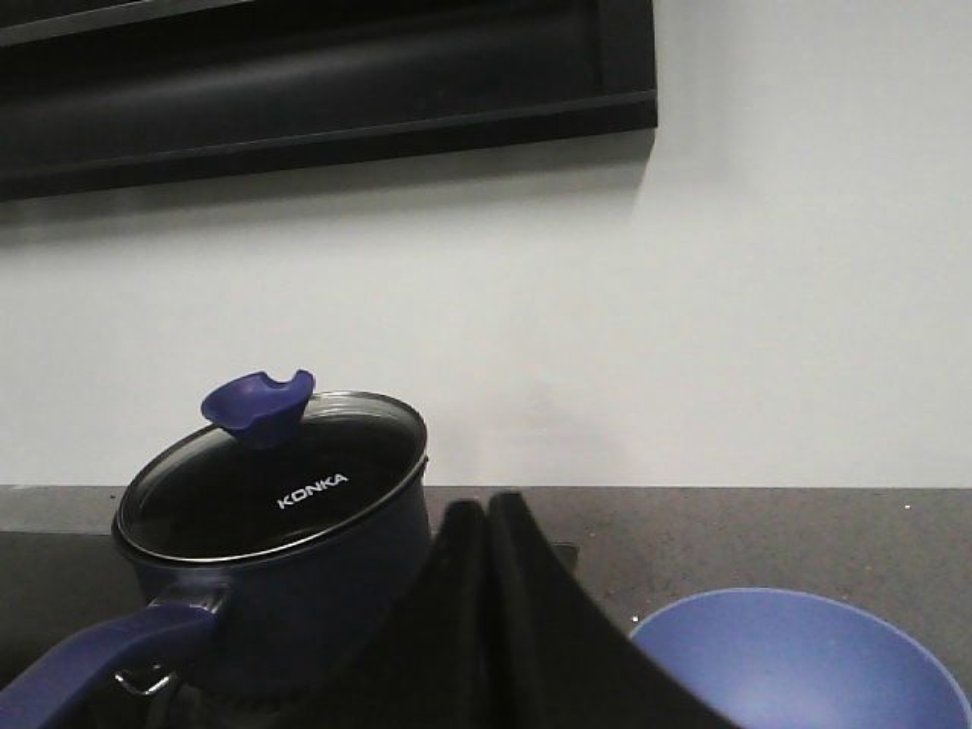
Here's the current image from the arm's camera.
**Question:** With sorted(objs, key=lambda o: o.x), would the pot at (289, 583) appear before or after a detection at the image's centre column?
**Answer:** Before.

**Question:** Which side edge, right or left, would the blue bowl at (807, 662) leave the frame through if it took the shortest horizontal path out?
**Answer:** Right.

